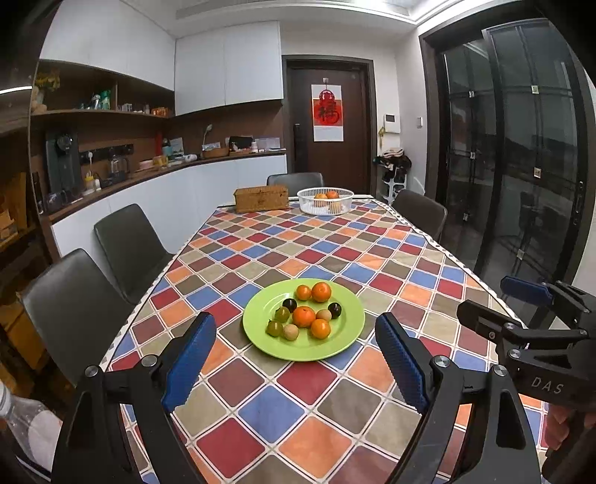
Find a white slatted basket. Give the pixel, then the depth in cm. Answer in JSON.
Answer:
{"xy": [325, 210], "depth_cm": 94.2}

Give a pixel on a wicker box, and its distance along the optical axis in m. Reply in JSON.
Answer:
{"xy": [261, 199], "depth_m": 1.046}

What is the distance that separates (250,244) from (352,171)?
82.98 inches

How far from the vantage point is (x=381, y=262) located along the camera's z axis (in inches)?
23.36

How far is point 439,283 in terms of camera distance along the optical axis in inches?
19.14

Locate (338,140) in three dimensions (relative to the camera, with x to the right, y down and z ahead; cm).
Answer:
(47.0, -124.7, 229.8)

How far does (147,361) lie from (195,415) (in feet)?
0.841

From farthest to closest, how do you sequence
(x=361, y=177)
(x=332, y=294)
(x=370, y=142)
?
(x=361, y=177) → (x=370, y=142) → (x=332, y=294)

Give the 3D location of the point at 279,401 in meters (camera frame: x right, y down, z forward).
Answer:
(-0.022, 0.204, 0.269)

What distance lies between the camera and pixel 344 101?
6.860 feet

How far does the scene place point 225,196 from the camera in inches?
80.36

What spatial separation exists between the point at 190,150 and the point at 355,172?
6.078ft

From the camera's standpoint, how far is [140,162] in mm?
1448

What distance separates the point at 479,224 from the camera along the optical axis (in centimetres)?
130.9

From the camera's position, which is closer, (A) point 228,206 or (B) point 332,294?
(B) point 332,294

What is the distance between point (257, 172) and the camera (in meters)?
1.976

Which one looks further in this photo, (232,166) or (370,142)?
(370,142)

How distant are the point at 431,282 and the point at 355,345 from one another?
0.928ft

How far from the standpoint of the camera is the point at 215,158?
1911 mm

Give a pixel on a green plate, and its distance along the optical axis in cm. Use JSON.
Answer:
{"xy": [335, 346], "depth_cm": 33.5}
